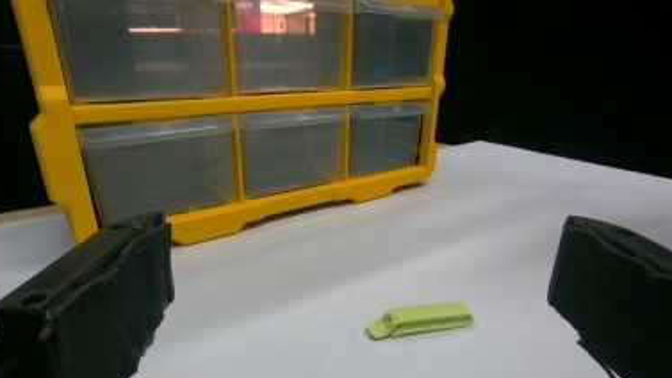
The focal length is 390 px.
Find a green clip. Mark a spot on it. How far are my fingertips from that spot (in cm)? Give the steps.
Where the fingertips would meet: pixel (359, 236), depth ≈ 11.2 cm
Green clip: pixel (421, 320), depth ≈ 22.5 cm
Ahead = object depth - fingertip depth = 22.5 - 11.2 = 11.3 cm
Right of the fingertips ≈ 4.7 cm
Down from the fingertips ≈ 5.6 cm
Distance = √(ahead² + right² + down²) = √(11.3² + 4.7² + 5.6²) = 13.5 cm
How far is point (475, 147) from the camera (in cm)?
69.8
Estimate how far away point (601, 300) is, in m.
0.080
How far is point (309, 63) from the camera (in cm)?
35.7
